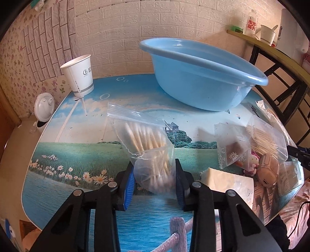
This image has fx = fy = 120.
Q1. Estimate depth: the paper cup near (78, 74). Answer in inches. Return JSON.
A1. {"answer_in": 7.3}

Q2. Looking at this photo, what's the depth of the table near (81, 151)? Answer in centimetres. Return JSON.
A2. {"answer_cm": 13.8}

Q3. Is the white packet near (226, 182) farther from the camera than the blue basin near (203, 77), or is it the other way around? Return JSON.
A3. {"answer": "blue basin"}

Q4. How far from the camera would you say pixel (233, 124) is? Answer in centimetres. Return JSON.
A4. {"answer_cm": 17.6}

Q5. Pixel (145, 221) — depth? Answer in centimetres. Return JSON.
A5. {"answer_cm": 9.0}

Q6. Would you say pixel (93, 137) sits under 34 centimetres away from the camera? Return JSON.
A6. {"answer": true}

